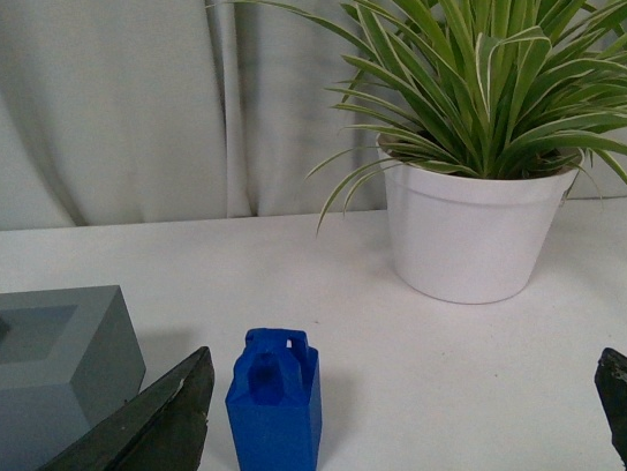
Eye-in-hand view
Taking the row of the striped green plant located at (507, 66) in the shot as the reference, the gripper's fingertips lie below it.
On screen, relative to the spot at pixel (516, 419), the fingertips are higher.
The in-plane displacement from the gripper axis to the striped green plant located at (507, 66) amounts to 3.8 in right and 0.9 in up.
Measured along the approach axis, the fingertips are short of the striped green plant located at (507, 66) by 10.6 in.
